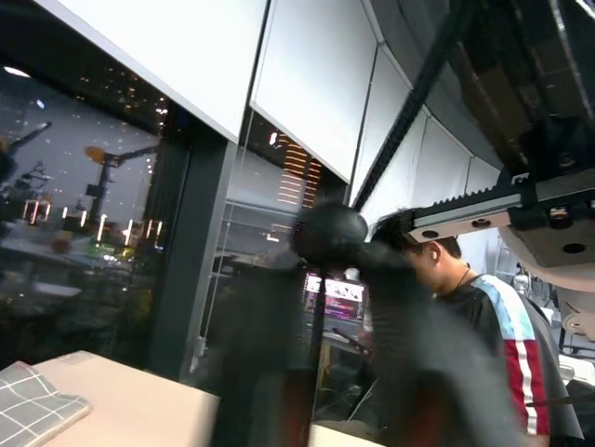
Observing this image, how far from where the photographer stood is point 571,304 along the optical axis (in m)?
0.151

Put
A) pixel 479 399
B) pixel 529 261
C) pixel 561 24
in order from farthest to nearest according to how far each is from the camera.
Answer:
pixel 529 261 → pixel 561 24 → pixel 479 399

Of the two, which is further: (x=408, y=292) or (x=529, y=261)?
(x=529, y=261)

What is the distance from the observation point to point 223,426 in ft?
0.199

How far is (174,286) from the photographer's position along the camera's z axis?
4.313 ft

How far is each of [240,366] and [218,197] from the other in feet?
4.161

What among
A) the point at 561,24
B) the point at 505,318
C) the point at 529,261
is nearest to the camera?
the point at 561,24

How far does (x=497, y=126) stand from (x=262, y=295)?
0.082 metres

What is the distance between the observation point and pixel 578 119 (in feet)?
0.321

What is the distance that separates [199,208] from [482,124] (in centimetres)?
126.4

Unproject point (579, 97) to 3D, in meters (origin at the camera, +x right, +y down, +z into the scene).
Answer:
(0.071, -0.032, 0.092)

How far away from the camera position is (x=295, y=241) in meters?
0.098

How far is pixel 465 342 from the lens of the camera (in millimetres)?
66

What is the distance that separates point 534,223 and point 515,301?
86.6cm

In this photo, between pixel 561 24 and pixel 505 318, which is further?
pixel 505 318

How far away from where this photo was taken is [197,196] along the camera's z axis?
1.307m

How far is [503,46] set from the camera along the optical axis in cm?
8.6

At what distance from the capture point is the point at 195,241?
1304 millimetres

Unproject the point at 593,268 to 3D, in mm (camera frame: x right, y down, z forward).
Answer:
(98, 15, 120)

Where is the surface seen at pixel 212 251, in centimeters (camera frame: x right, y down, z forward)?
(-30.6, 10.1, 133.0)

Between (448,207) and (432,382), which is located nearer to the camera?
(432,382)

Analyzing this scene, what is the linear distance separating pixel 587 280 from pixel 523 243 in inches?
1.02
